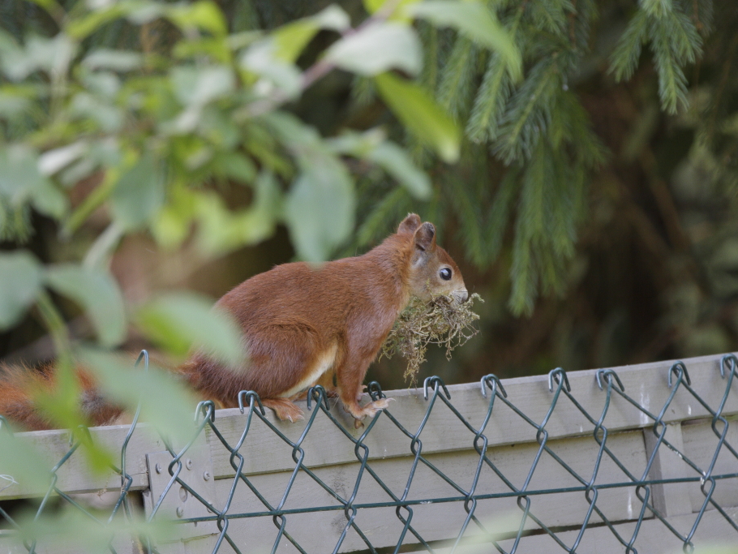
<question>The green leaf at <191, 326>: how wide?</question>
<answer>3.0 cm</answer>
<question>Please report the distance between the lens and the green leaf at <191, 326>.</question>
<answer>62.3 cm</answer>
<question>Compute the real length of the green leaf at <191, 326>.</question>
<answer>5.5 cm</answer>
